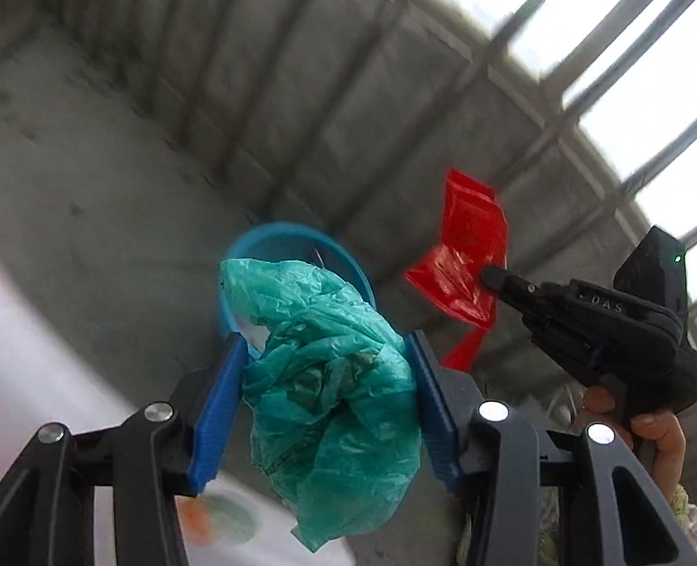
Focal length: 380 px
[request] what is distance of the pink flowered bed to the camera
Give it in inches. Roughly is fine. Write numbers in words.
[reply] Pink flowered bed not found.
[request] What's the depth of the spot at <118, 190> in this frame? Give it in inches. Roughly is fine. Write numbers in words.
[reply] Twenty-nine inches.
